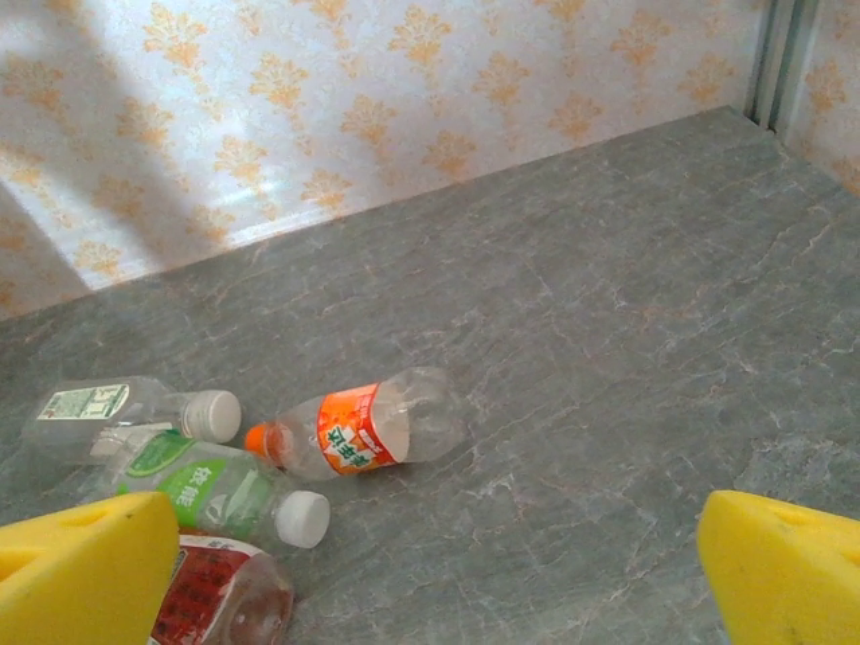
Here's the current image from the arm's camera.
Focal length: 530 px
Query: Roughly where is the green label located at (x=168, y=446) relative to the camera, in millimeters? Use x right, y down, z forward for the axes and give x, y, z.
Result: (-182, 88, 356)
